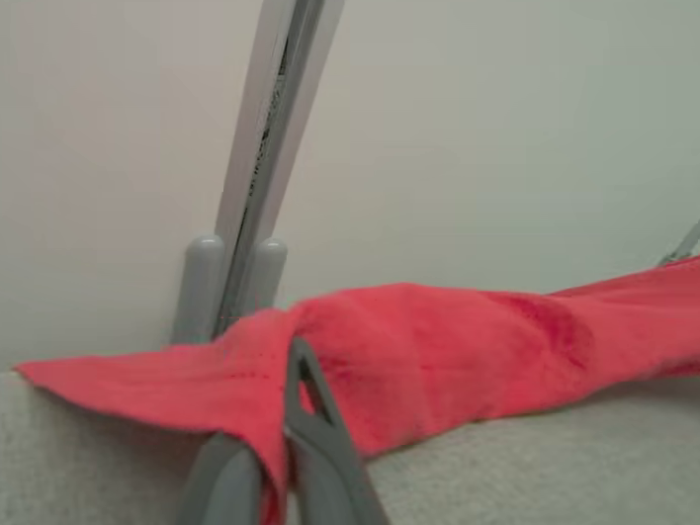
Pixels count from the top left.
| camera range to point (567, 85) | 62 centimetres. |
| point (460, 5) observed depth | 48 centimetres. |
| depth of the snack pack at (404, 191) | Can't see any snack pack. |
